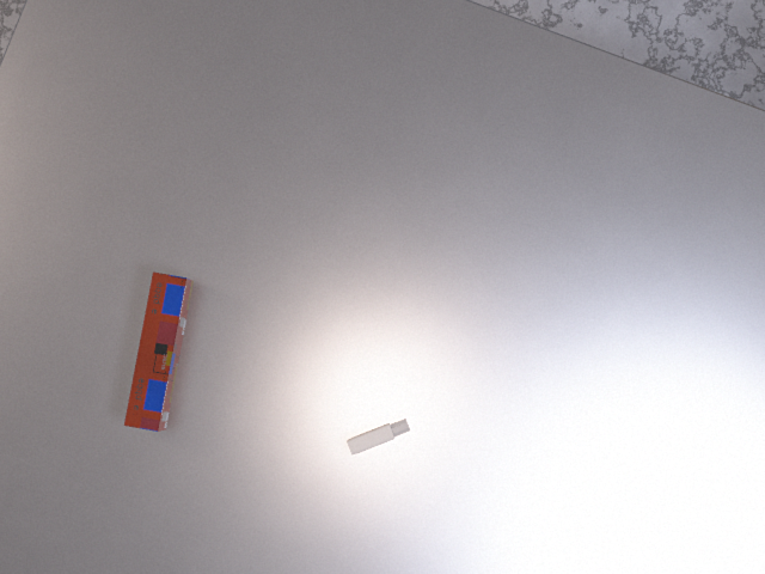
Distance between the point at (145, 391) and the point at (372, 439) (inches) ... 7.8
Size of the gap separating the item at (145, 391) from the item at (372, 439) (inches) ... 6.2
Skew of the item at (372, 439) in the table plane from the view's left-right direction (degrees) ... 21
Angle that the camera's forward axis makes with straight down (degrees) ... 4
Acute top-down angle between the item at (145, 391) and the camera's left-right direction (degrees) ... 80
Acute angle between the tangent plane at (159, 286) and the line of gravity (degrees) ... 90
